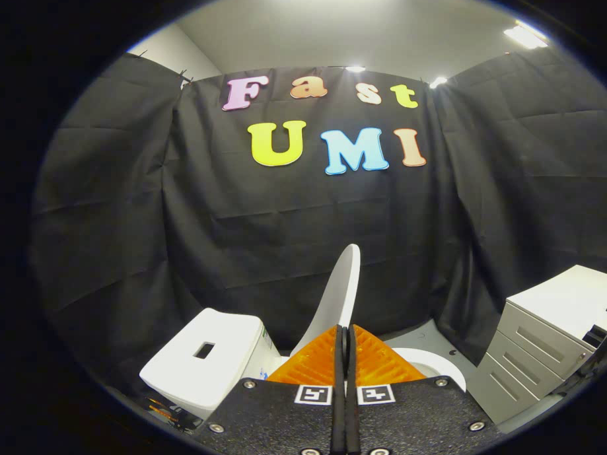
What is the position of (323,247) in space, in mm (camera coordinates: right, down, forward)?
(105, 122, 1115)

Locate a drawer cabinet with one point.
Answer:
(548, 342)

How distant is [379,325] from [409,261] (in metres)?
0.482

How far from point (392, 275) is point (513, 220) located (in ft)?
2.553

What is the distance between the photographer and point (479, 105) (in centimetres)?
78.8

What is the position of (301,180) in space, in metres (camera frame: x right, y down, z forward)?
(-0.017, -0.281, 1.114)

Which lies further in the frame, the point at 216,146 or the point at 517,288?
the point at 216,146

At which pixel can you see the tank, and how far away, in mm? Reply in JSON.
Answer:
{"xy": [208, 358], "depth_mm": 328}

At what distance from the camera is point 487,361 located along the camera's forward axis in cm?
36.5

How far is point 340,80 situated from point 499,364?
1.870 metres

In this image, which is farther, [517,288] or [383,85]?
[383,85]

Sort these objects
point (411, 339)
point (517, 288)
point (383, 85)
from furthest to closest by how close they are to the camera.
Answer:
point (383, 85)
point (411, 339)
point (517, 288)

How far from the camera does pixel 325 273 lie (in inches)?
43.71

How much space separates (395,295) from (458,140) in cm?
120.0

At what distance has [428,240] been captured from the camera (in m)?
1.149

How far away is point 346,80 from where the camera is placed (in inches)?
44.83

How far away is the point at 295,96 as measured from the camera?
111.8 cm

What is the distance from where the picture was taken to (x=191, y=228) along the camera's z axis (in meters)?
1.012

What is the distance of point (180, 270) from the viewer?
3.213 feet
